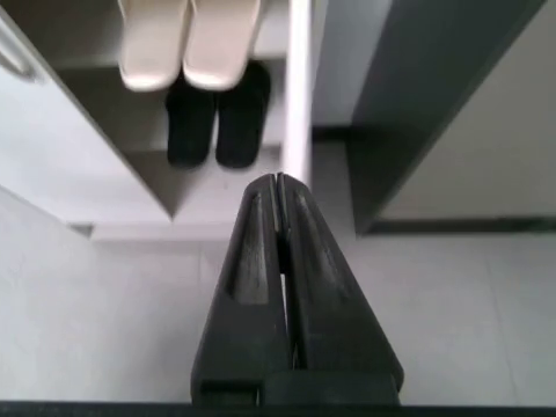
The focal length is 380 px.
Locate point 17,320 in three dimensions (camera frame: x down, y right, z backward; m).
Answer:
(0.285, -0.662, -0.909)

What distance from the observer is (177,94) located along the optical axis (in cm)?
68.6

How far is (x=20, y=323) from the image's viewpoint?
90.7cm

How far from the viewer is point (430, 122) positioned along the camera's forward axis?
22.36 inches

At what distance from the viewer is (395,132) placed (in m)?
0.722

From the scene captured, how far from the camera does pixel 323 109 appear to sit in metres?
1.069

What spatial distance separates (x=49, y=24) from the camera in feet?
1.660

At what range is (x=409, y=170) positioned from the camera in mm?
670

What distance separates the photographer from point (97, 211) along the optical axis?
84.7 cm

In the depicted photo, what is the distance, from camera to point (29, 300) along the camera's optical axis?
0.926 m

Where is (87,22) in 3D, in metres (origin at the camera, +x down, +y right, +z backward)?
(-0.262, -0.268, -0.509)
